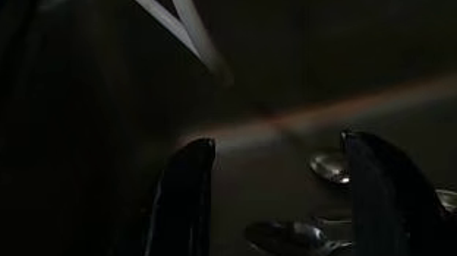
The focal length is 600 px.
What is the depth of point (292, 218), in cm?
49.1
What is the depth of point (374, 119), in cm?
56.1
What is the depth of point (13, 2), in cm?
43.0
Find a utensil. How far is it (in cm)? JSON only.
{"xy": [295, 240], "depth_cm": 46.7}
